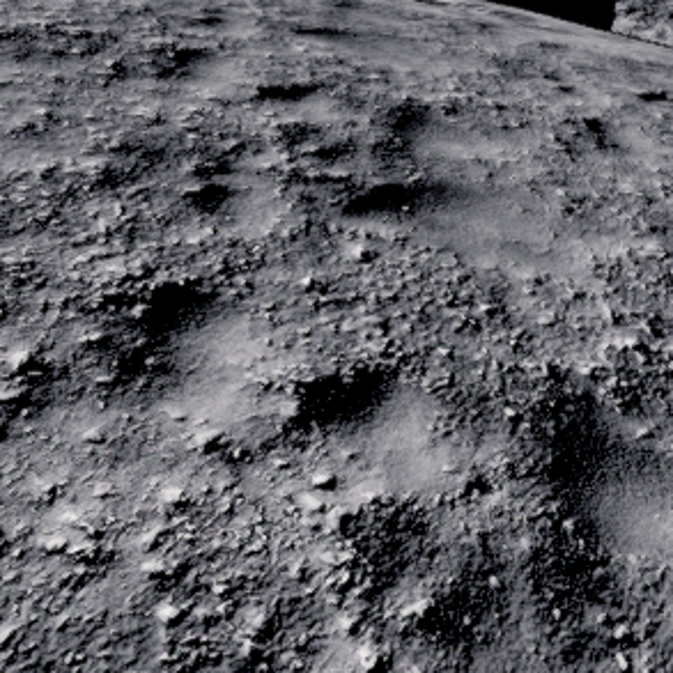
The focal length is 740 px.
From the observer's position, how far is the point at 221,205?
16.1 feet

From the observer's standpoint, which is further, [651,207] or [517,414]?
[651,207]

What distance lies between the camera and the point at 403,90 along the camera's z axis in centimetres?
772

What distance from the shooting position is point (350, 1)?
10.6 metres

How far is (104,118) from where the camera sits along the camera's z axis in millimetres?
5581

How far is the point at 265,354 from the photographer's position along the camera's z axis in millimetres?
3737

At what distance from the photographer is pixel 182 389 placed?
3367 mm

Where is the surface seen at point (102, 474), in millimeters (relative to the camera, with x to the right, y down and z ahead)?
(-954, 559, 2827)

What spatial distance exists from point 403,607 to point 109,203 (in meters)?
3.13

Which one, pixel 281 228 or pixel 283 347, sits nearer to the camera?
pixel 283 347

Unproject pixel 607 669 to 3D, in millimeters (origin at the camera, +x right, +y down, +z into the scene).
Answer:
(974, 1228, 2732)

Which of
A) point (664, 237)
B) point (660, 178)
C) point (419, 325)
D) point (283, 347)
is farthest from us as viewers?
point (660, 178)

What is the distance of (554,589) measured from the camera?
2984 mm

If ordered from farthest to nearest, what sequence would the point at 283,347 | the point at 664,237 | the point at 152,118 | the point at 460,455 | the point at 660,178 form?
1. the point at 660,178
2. the point at 664,237
3. the point at 152,118
4. the point at 283,347
5. the point at 460,455

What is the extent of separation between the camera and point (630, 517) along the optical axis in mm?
3454

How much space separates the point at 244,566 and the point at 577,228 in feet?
13.9

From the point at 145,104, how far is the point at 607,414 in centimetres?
416

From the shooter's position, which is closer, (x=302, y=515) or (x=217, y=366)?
(x=302, y=515)

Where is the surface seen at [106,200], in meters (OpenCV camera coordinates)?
(-1.47, -0.84, 4.60)

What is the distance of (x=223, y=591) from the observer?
2.54 meters

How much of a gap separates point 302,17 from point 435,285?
576 centimetres

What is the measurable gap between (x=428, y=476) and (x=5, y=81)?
463 centimetres

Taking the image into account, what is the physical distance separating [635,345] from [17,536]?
373 centimetres
